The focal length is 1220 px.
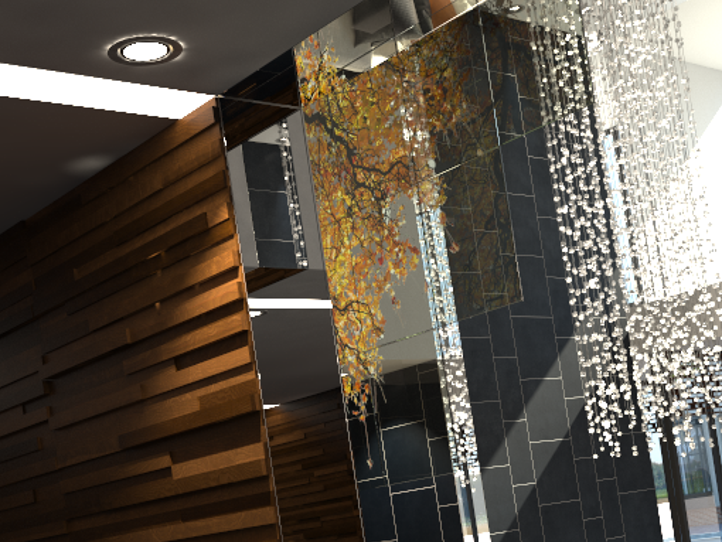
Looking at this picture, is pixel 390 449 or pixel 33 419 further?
pixel 390 449

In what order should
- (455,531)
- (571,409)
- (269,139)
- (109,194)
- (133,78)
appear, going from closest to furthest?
(133,78) < (269,139) < (109,194) < (455,531) < (571,409)

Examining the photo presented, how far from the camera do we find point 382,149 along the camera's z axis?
5032 millimetres

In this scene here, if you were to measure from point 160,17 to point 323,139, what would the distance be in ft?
7.15

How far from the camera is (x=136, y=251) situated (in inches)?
158

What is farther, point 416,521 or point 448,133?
point 416,521

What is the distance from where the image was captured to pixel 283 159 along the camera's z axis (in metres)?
3.82

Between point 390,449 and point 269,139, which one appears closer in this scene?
point 269,139

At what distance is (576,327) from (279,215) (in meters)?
6.77

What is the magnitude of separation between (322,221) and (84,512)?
1.67 m

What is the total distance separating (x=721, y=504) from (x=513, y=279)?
853cm

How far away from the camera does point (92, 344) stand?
422 centimetres

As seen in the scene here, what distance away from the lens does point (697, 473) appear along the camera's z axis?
11934 mm

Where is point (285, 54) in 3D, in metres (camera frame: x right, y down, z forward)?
(-0.20, -0.57, 3.49)

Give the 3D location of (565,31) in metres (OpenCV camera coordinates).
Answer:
(0.70, -0.80, 4.32)

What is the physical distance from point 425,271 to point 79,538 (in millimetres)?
1649

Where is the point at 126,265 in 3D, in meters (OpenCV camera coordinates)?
(-0.75, -0.01, 4.06)

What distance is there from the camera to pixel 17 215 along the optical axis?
461 cm

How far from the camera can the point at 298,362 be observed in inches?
144

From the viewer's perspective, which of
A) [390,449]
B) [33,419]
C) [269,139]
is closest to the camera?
[269,139]

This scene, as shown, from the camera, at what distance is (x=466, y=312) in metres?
4.64

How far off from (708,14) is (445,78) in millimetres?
8282

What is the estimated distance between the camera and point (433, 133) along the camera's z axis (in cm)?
480
